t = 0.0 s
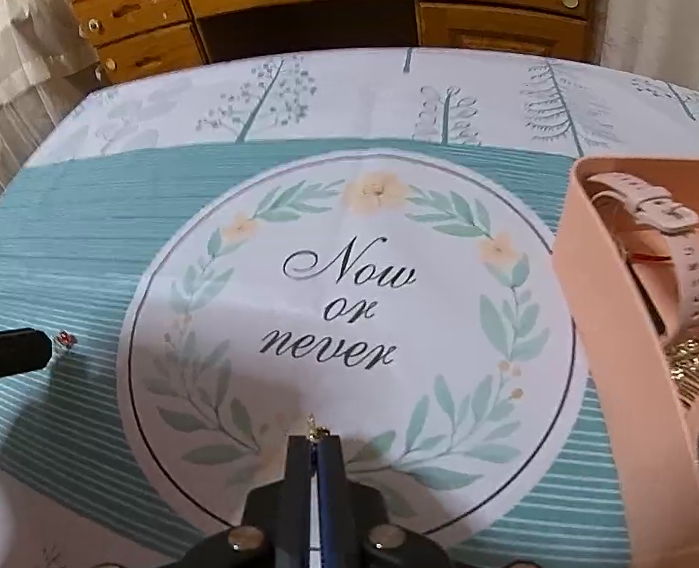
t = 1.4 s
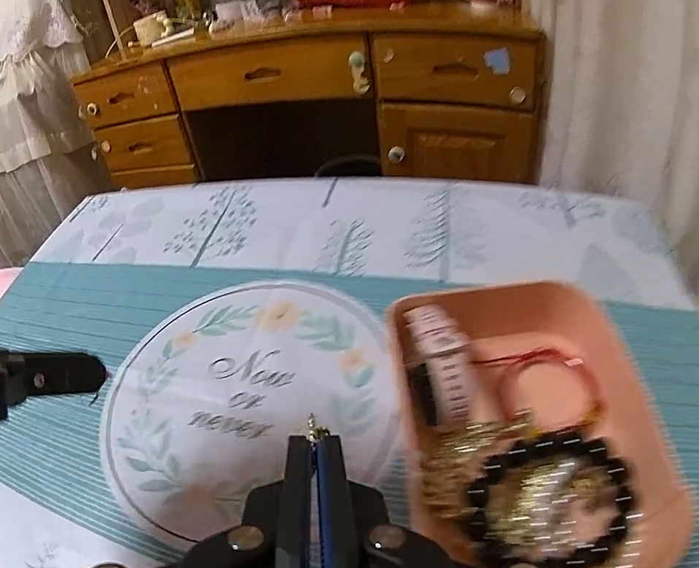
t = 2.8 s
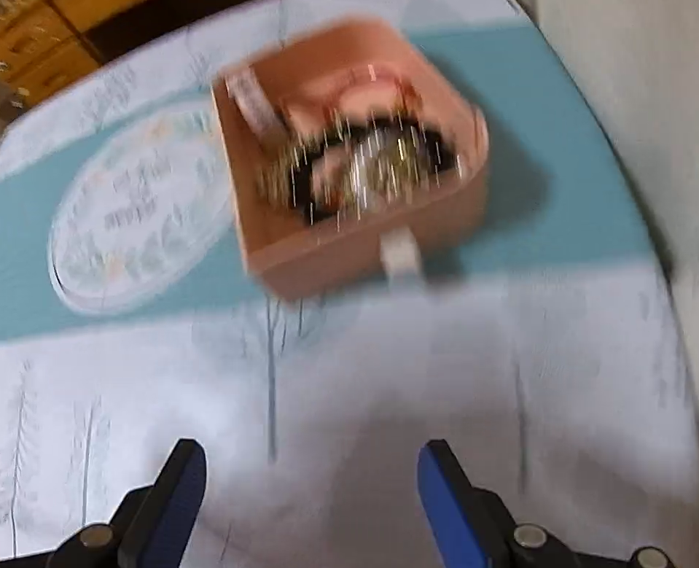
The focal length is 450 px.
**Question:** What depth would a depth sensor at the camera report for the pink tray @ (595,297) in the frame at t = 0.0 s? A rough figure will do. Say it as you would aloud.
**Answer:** One hundred forty-three millimetres

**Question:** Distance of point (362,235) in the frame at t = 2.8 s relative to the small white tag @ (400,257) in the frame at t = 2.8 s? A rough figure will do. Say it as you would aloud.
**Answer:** Twenty millimetres

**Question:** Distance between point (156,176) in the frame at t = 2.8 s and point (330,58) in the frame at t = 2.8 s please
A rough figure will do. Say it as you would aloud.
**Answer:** One hundred sixty millimetres

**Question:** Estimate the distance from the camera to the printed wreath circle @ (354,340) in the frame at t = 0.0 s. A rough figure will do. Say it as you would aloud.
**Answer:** One hundred seventy-one millimetres

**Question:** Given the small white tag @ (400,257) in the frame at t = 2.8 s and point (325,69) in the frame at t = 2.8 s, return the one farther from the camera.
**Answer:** Point (325,69) in the frame at t = 2.8 s

